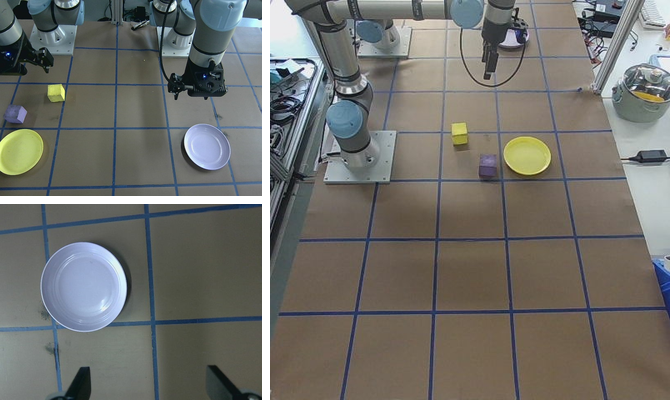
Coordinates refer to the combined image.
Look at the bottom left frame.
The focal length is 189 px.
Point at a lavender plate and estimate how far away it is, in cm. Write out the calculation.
Location: (84, 287)
Edge pixels: (83, 242), (83, 331)
Size in pixels = 331 - 242 = 89 px
Real size: about 19.9 cm
Depth = focal length * real size / size in pixels = 189 * 19.9 / 89 = 42.3 cm
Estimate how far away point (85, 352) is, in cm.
45.8
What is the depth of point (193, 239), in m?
0.407
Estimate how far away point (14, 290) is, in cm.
46.5
